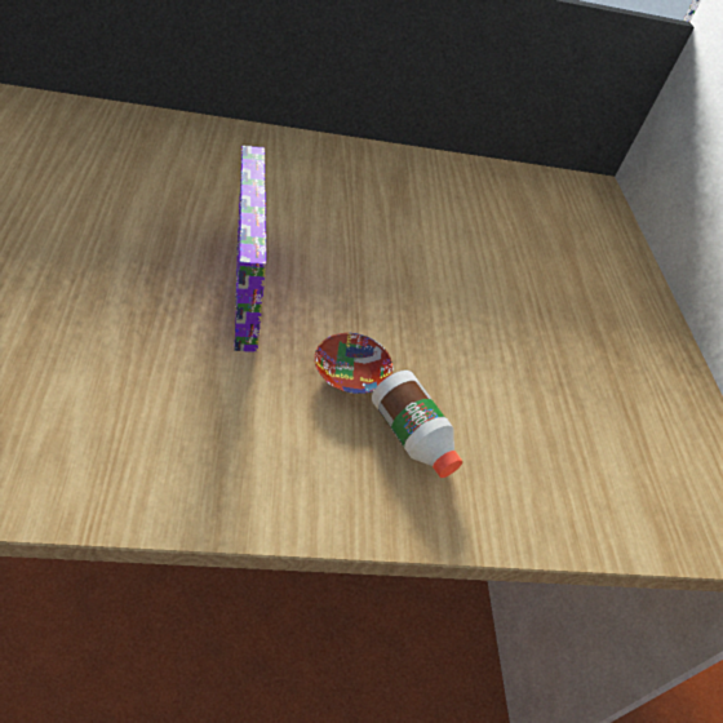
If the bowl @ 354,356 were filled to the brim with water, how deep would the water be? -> roughly 2 centimeters
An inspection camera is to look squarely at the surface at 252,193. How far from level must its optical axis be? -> roughly 90°
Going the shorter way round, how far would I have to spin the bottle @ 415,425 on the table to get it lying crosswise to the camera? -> roughly 59°
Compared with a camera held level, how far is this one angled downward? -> roughly 47°
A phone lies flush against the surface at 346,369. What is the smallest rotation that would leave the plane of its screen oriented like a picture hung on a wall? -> roughly 90°
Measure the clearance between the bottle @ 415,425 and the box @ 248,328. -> roughly 15 centimeters
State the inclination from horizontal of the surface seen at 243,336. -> roughly 90°
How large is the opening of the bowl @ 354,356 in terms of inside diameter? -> roughly 9 centimeters
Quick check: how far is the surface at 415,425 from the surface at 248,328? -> roughly 23 centimeters
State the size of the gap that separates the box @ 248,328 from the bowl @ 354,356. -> roughly 7 centimeters
